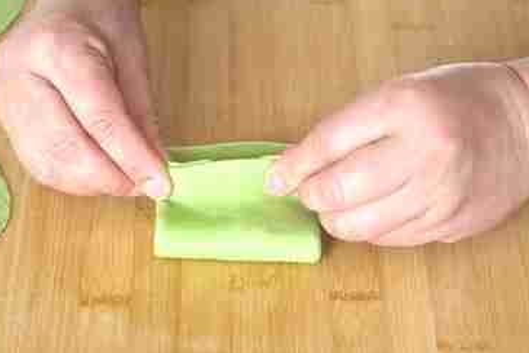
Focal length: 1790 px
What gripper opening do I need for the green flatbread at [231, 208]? ~7.2 centimeters
